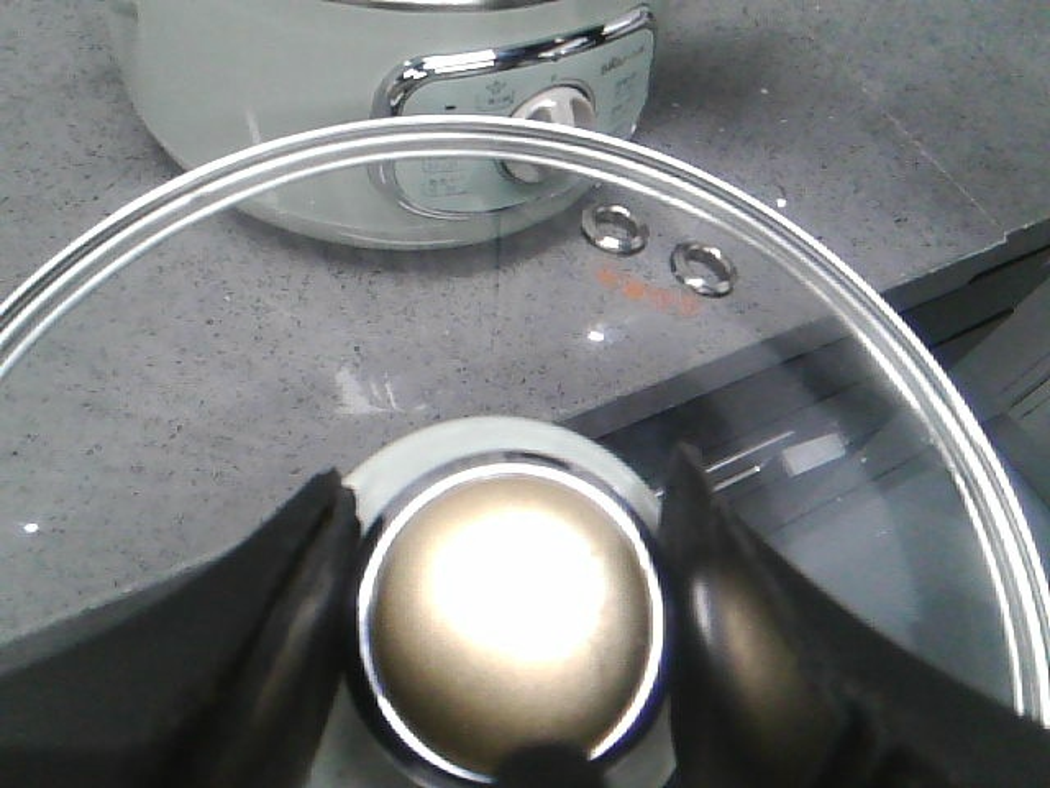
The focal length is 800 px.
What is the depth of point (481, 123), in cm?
20.0
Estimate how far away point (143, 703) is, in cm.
6.5
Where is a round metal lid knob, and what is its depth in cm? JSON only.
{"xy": [512, 608], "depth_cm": 10.5}
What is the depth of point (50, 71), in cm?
40.2
